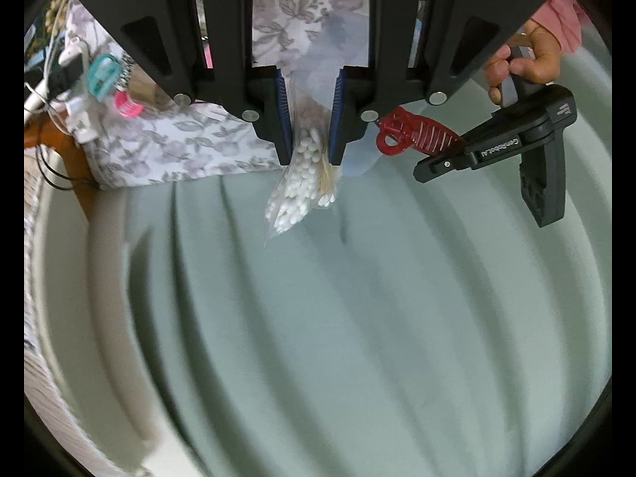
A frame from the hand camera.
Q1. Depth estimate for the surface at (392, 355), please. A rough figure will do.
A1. 14 inches.

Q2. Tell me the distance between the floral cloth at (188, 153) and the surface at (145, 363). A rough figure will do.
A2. Estimated: 16 inches.

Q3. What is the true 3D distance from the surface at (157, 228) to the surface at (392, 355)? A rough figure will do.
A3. ~20 inches

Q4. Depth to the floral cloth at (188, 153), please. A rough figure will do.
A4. 17 inches, roughly.

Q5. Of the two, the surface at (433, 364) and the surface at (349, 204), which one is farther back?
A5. The surface at (349, 204) is deeper.

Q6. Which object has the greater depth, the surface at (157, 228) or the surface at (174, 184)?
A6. The surface at (174, 184), by depth.

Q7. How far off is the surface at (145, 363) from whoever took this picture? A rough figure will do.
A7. That's 8 inches.

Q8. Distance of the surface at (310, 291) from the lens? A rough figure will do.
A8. Around 16 inches.

